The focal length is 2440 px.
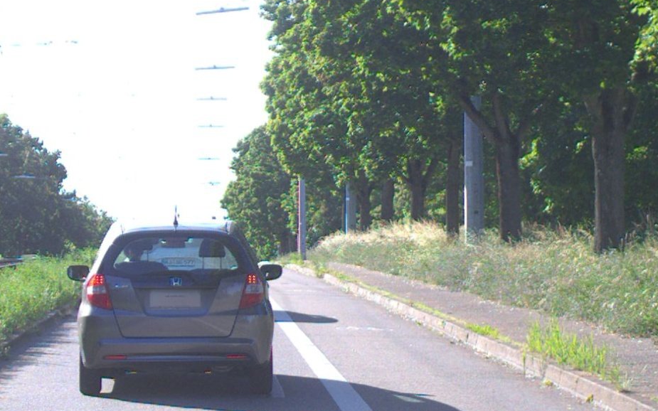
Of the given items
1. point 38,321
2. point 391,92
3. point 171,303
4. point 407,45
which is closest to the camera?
point 171,303

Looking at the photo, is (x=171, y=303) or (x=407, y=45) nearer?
(x=171, y=303)

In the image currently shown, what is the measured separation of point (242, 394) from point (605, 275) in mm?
14900

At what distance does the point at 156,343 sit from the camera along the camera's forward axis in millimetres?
19648

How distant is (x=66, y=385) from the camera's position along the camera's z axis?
21.6m

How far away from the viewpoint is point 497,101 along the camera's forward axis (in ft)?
196

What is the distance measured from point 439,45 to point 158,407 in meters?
30.5

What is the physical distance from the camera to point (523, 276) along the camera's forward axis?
136 feet

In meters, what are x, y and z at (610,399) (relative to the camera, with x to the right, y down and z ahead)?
(2.42, 1.65, 21.01)

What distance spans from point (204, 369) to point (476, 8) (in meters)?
18.6

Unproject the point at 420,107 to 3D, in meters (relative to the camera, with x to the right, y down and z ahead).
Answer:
(2.32, -2.45, 61.75)

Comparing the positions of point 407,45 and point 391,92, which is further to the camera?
point 391,92

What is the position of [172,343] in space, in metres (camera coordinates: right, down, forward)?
(-1.26, 1.11, 19.63)

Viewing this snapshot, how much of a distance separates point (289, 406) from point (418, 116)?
4260cm

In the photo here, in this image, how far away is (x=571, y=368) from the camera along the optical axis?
78.0 feet

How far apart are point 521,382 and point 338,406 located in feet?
12.9

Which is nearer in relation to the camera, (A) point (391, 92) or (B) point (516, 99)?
(B) point (516, 99)

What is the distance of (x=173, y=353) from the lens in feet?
64.5

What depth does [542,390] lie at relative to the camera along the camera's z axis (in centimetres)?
2182

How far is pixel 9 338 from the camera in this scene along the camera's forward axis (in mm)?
24896

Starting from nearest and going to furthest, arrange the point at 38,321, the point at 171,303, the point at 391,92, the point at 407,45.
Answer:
the point at 171,303, the point at 38,321, the point at 407,45, the point at 391,92

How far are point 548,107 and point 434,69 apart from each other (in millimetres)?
9634

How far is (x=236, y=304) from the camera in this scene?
777 inches
